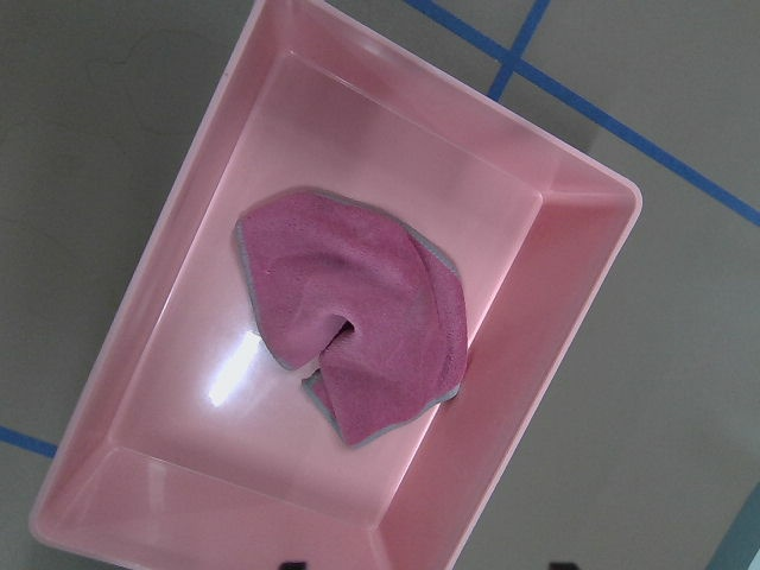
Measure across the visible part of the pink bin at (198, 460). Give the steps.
Physical span ≈ 24.2 cm
Edge pixels: (143, 254), (524, 428)
Apparent span = √((524 − 143)² + (428 − 254)²) = 419 px
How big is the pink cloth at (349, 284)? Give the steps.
Physical span ≈ 18.9 cm
Edge pixels: (302, 190), (415, 416)
Apparent span = √((415 − 302)² + (416 − 190)²) = 253 px
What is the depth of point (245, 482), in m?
0.420
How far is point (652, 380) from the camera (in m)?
0.472
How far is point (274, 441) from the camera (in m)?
0.418
